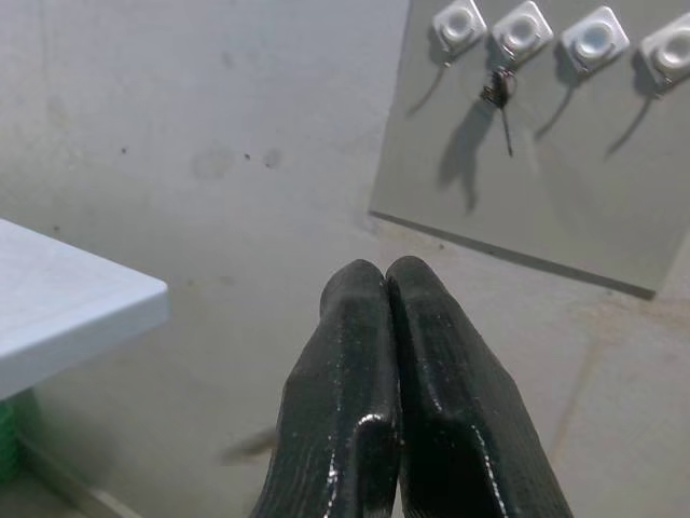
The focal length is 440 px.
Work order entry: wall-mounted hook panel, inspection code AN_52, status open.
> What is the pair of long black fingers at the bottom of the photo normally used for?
Gripping and picking things up
> When you look at this picture and think about how far things are from the camera, which would you say is nearer, the point at (57, 227) or the point at (665, 412)?
point at (665, 412)
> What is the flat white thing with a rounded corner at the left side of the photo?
The corner of a tabletop
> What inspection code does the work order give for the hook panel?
The inspection code given is AN_52.
> Which is nearer to us in this shot, the point at (316, 225) or the point at (303, 363)?
point at (303, 363)
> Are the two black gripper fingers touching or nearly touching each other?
Yes, the two black fingers are close together.
> Check if the point at (59, 263) is closer to camera than the point at (32, 303). (yes/no)
no
> Depth reading at the spot at (500, 93) in centimetres? A rough figure will do.
39
